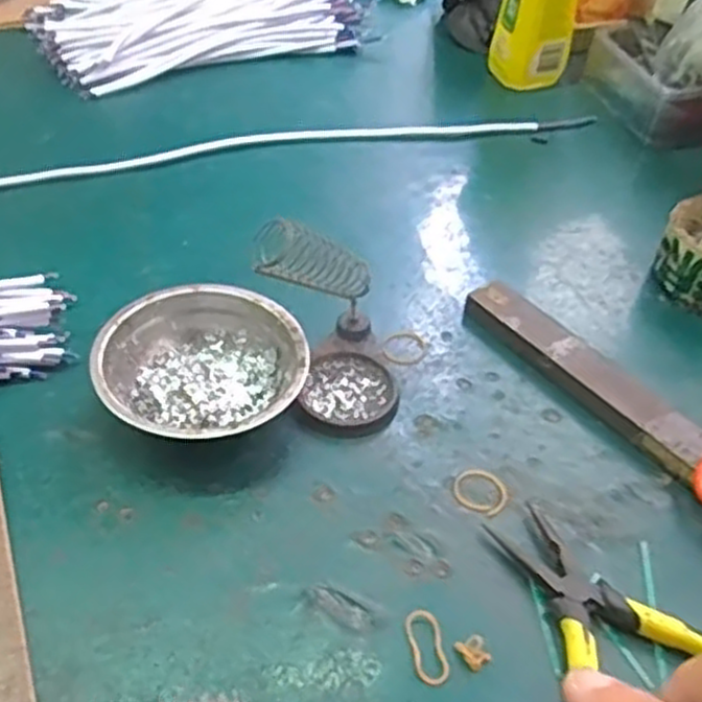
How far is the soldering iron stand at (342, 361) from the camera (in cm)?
47.7
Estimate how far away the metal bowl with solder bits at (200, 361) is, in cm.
49.6
